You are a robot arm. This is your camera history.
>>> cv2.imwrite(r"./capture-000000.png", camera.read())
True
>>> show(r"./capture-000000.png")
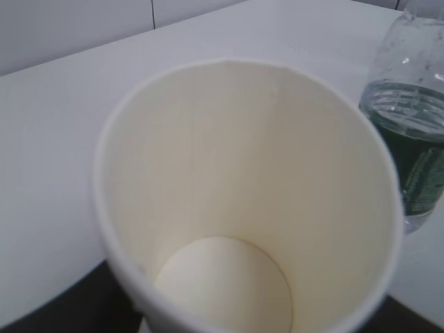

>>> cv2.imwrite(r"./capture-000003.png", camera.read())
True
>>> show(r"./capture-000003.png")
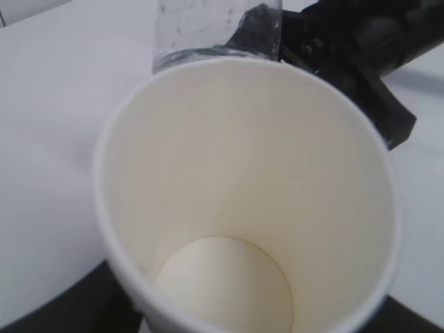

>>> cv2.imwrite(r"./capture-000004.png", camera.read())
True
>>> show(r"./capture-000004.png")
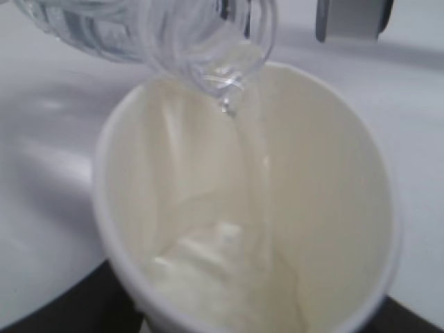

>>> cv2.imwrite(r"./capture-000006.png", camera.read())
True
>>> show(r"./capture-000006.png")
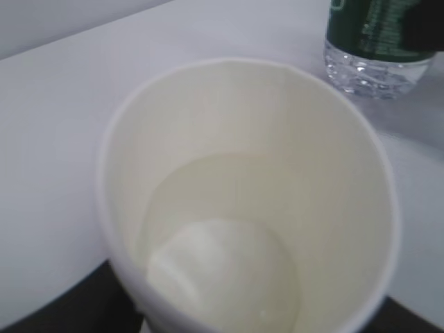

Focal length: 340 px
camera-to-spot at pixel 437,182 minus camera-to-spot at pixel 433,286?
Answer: 1.9 inches
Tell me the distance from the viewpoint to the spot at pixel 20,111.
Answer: 10.0 inches
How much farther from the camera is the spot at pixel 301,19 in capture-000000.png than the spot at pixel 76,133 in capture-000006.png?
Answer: 13.6 inches
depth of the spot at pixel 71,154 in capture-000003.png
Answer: 10.1 inches
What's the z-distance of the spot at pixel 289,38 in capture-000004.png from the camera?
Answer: 14.5 inches
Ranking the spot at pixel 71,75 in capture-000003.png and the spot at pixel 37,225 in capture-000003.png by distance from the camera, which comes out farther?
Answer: the spot at pixel 71,75 in capture-000003.png
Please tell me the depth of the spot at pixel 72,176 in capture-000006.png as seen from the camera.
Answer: 8.1 inches
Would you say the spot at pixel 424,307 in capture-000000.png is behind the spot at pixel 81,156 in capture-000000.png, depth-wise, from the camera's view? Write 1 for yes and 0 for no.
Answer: 0
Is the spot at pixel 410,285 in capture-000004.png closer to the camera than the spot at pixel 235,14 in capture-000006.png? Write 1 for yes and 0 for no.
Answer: 1
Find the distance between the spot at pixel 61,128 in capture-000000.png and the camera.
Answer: 11.7 inches
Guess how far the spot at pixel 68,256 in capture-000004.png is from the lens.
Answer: 6.3 inches
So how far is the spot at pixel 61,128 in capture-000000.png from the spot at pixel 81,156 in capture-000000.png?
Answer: 1.9 inches
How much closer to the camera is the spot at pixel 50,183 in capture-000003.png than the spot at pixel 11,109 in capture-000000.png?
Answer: 3.3 inches
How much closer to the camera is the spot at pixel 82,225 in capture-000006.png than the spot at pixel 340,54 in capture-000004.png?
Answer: 6.4 inches
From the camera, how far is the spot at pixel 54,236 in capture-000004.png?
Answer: 6.6 inches
